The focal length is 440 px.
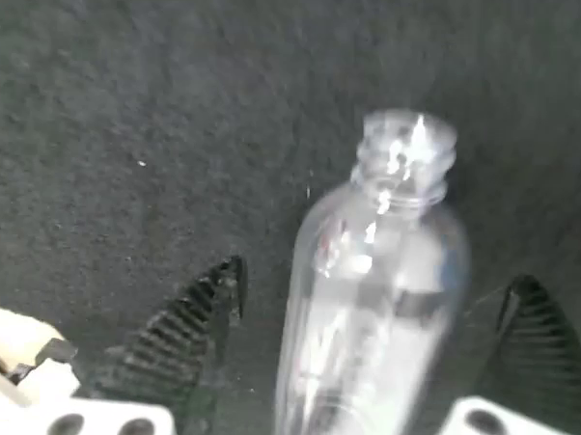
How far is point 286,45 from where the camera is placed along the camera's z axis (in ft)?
0.340

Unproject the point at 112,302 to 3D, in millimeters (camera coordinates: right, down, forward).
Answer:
(-62, 30, 152)

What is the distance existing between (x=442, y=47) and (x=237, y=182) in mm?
61

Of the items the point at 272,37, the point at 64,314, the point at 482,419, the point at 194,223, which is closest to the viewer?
the point at 482,419

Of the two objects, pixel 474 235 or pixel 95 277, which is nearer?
pixel 474 235

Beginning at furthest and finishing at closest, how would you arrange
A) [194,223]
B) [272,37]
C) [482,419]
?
1. [194,223]
2. [272,37]
3. [482,419]

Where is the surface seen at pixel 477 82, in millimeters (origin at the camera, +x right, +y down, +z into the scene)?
(43, -31, 102)

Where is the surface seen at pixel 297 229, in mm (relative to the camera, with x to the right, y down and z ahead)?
(2, 3, 128)

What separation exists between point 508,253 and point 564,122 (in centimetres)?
3.7

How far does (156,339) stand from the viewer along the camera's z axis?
0.312 ft

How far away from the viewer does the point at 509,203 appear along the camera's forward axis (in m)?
0.114

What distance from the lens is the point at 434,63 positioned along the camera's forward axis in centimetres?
10.1

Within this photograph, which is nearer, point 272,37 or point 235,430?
point 272,37

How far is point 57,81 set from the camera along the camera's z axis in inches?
4.54

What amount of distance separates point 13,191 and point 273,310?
90 millimetres

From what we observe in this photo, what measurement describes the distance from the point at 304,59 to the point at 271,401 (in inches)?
4.88

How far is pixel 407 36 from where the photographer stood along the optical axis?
0.099 metres

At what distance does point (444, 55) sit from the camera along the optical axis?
100 mm

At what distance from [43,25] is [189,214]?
0.061m

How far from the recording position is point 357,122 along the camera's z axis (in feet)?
0.362

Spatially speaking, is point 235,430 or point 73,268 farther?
point 235,430

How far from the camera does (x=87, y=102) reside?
117mm
